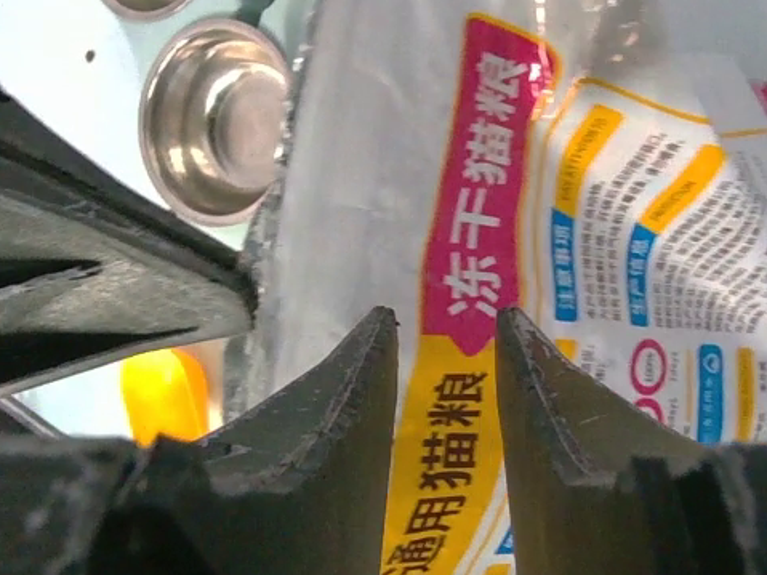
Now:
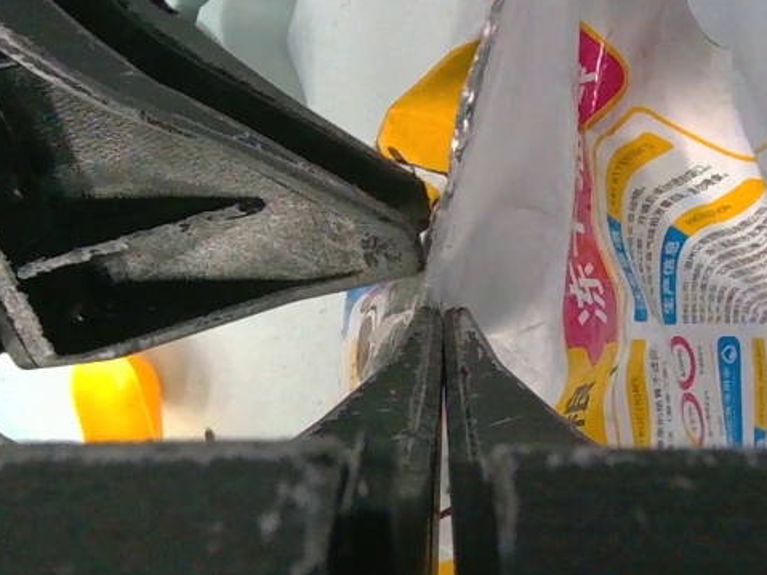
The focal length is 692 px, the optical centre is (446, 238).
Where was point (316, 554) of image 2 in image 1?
on the gripper
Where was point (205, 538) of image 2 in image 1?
on the gripper
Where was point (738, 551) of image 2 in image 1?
on the gripper
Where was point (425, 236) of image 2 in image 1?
moved
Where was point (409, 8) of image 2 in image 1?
hidden
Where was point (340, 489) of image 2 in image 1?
on the gripper
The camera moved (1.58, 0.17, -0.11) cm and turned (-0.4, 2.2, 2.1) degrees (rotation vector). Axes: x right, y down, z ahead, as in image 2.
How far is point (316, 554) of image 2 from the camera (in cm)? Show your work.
Same point in image 1: it moves with the camera, so can't triangulate
Depth by eye ≈ 3.2 cm
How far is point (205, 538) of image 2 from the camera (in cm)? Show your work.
Same point in image 1: it moves with the camera, so can't triangulate
Depth by eye ≈ 3.1 cm
